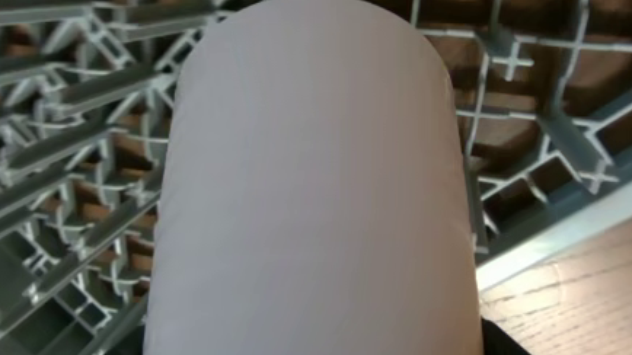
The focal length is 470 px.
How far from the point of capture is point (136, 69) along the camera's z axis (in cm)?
26.6

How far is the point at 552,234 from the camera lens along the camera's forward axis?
0.802 ft

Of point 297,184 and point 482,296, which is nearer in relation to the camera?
point 297,184

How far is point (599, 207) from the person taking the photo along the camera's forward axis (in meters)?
0.23

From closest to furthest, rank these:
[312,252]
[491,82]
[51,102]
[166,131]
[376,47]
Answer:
[312,252], [376,47], [51,102], [491,82], [166,131]

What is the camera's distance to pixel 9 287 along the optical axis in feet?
1.15

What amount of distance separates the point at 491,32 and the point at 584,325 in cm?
19.6

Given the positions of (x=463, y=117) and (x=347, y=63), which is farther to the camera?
(x=463, y=117)

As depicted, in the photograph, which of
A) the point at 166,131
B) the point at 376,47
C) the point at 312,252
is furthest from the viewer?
the point at 166,131

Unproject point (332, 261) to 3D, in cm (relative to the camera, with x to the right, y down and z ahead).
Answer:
(0.3, 1.3, 7.4)

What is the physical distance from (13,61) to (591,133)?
318mm

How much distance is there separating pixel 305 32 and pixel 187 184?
4.0 centimetres

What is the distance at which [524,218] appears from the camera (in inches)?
10.20

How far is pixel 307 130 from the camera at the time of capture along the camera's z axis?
84mm

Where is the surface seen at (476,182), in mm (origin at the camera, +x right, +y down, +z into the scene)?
(87, 3, 255)

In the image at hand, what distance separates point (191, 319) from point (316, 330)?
0.069 feet

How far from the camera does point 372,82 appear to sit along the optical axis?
9.3 centimetres

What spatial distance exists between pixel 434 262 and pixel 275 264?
0.03 m

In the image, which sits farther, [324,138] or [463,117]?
[463,117]

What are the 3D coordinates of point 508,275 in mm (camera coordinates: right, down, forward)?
(108, 55, 261)

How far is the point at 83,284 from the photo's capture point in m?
0.36

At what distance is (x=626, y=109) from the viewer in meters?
0.23
